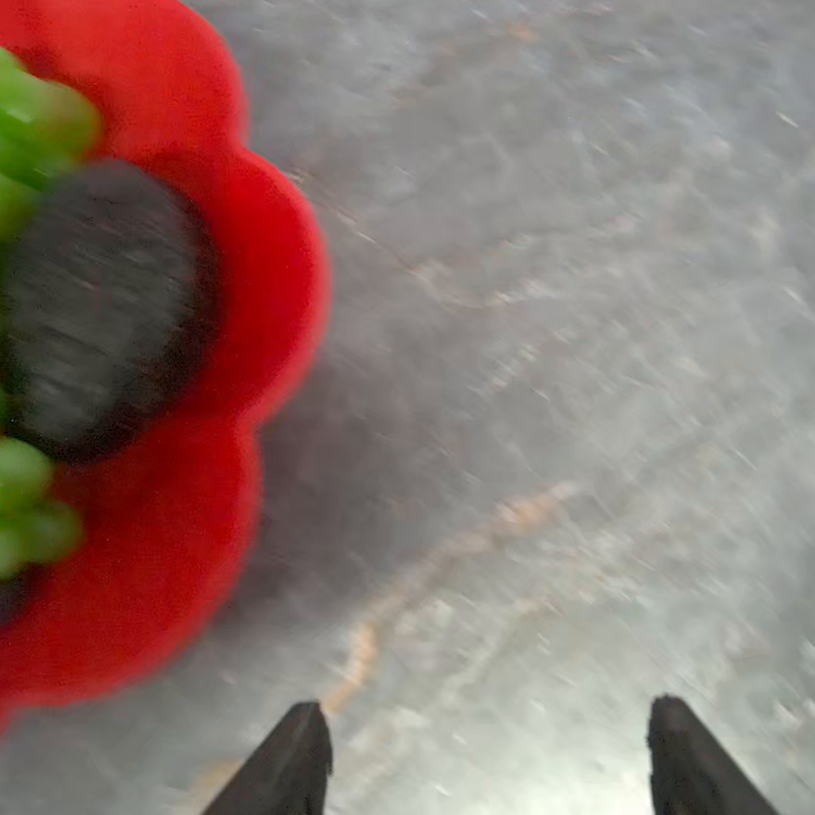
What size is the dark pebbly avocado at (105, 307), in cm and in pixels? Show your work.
Actual size ≈ 8.2 cm
Endpoints: (28, 441), (173, 191)
Apparent size = √((173 − 28)² + (441 − 191)²) = 289 px
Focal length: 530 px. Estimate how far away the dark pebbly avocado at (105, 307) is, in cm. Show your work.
Distance from the camera = focal length × actual size ÷ apparent size = 530 × 8.2 ÷ 289 = 15.0 cm
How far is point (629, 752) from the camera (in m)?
0.197
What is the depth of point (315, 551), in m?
0.199
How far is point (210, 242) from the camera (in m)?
0.175
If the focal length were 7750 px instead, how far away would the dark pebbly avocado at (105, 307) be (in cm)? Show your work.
Distance from the camera = focal length × actual size ÷ apparent size = 7750 × 8.2 ÷ 289 = 219.9 cm
